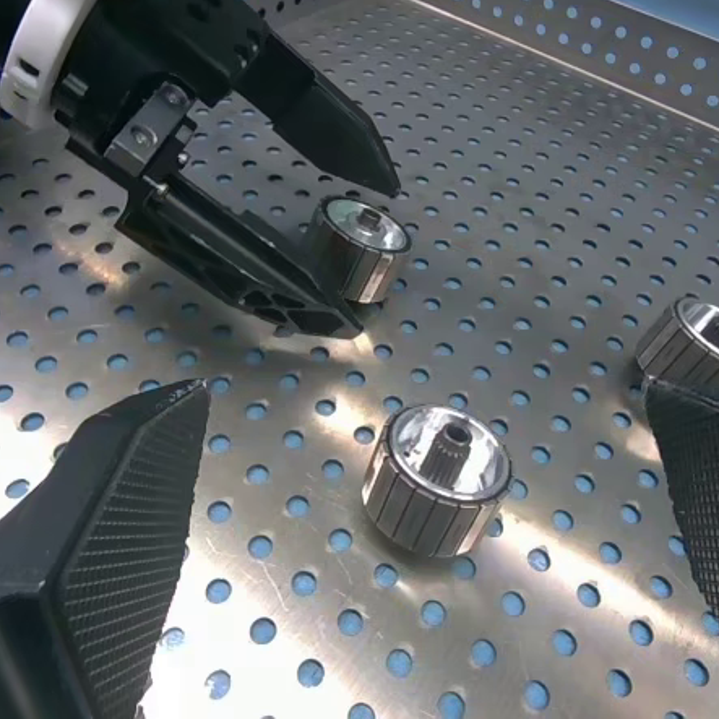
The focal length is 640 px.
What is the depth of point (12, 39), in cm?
17.9
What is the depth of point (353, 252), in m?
0.212
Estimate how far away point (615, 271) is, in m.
0.277
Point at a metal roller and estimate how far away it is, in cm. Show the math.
Pixel: (437, 479)
Endpoints: (376, 451), (495, 511)
Size in pixels = sqrt((495 - 376)^2 + (511 - 451)^2) = 133 px
Real size: about 3.4 cm
Distance from the camera = focal length * real size / size in pixels = 640 * 3.4 / 133 = 16.4 cm
